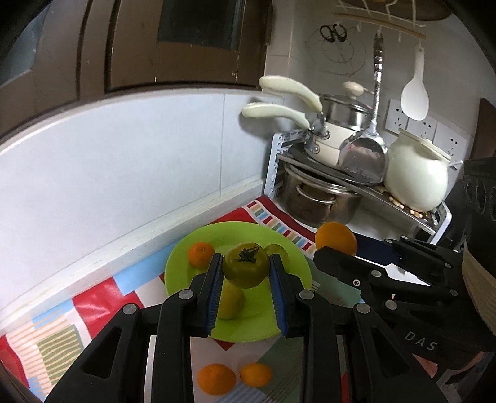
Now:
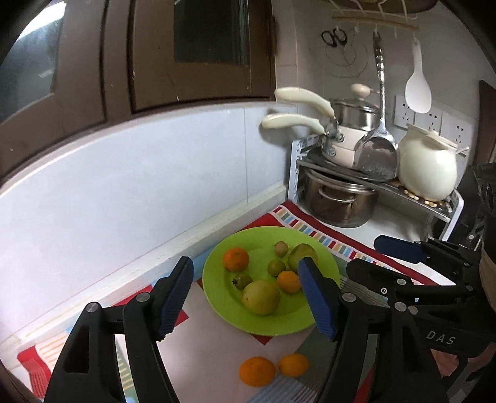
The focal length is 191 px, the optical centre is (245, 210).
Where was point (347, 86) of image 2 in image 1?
[340, 83]
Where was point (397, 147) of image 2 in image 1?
[386, 151]
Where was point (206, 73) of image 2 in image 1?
[190, 55]
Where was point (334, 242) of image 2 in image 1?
[309, 243]
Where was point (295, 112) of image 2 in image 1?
[280, 103]
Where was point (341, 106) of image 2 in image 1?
[330, 102]
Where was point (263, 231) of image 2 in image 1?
[234, 227]
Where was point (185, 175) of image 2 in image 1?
[152, 161]
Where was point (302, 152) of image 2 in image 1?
[284, 146]
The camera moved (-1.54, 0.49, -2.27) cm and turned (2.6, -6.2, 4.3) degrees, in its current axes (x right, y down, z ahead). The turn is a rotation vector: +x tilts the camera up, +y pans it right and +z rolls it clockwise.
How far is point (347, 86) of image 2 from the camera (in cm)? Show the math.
Same point in image 1: (340, 83)
Lens distortion: too large to triangulate
Estimated depth ≈ 35.3 cm
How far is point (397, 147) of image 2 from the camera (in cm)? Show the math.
Same point in image 1: (386, 151)
Lens distortion: too large to triangulate
Estimated depth ≈ 26.5 cm
